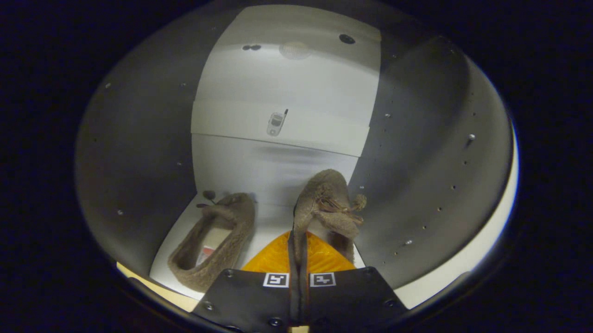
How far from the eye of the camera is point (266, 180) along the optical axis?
0.307 metres

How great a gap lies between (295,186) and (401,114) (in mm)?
258

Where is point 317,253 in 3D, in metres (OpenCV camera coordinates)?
(0.013, 0.070, 0.100)

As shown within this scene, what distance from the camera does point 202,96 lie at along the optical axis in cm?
20.7

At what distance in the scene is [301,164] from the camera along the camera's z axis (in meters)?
0.298

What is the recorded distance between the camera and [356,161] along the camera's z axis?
12.03 inches

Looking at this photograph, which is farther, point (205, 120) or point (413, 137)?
point (205, 120)

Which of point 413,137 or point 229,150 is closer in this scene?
point 413,137

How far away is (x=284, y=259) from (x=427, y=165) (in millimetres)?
191

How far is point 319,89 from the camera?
0.765ft

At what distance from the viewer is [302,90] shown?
232 mm

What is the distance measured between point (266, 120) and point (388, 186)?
0.240 meters

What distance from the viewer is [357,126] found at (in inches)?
10.65

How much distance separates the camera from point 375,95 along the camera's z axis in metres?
0.241

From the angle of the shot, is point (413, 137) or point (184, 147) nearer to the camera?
point (413, 137)

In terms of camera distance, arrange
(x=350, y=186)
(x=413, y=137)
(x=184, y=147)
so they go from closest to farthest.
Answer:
(x=413, y=137)
(x=184, y=147)
(x=350, y=186)

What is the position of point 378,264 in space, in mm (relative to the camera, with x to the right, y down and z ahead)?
(125, 169, 176)

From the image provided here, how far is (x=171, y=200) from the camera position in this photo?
7.59 inches

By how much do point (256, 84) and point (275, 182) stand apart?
0.225 meters

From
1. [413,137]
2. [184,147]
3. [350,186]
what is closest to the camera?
[413,137]

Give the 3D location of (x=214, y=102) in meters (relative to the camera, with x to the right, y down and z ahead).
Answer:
(-0.159, -0.148, 0.220)

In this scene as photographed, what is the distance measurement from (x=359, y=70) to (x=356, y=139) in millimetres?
170

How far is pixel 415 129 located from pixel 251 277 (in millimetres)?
249
